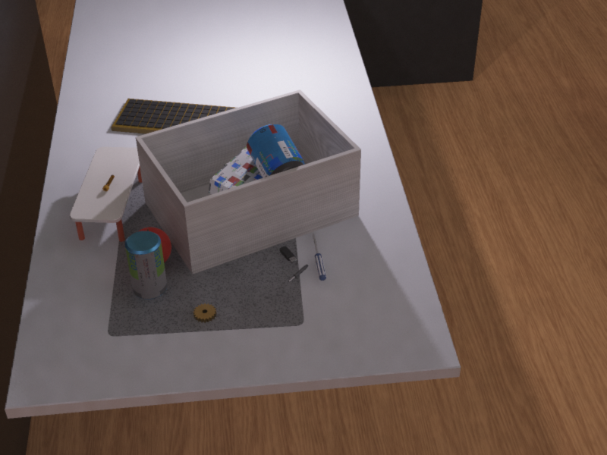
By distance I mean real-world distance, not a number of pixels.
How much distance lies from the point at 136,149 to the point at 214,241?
1.177ft

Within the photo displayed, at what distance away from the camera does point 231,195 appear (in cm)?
175.2

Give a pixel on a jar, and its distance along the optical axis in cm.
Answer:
(273, 150), 181.4 cm

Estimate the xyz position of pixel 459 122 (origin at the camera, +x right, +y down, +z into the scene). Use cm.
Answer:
(55.6, -37.5, 331.0)

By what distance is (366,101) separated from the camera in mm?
2306

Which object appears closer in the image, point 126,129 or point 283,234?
point 283,234

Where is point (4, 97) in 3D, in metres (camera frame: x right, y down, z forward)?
(-0.739, -0.322, 2.297)

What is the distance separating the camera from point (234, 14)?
267.4cm

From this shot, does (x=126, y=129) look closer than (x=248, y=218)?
No

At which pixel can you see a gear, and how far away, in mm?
[205,313], 1725 mm

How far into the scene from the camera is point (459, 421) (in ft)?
7.505

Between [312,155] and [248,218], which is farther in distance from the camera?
[312,155]

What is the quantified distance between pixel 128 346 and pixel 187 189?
0.459 metres

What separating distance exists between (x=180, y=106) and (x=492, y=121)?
1433mm

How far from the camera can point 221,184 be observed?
182.3 cm

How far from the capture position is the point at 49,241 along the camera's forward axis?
74.98 inches

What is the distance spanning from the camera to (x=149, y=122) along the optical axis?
7.262 feet

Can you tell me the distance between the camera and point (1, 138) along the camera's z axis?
2233 mm

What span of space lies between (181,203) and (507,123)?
187.0 cm
